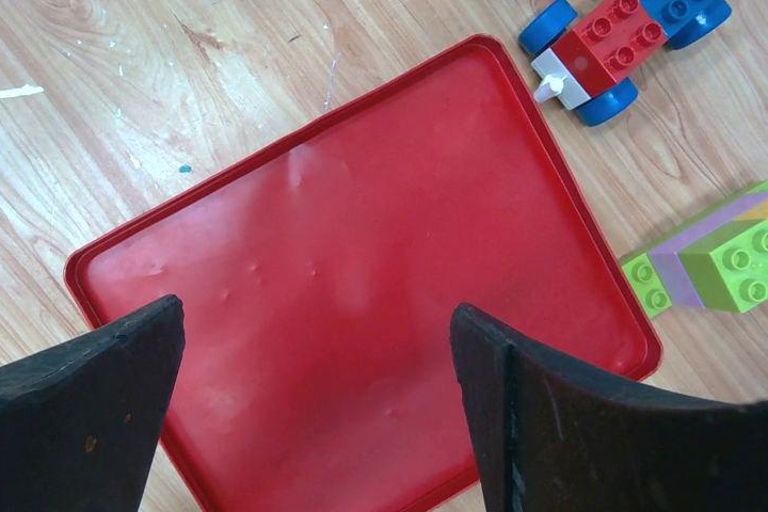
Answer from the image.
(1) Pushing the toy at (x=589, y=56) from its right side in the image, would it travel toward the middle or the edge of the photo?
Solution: The middle
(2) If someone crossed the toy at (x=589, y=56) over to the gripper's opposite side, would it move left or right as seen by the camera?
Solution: Left
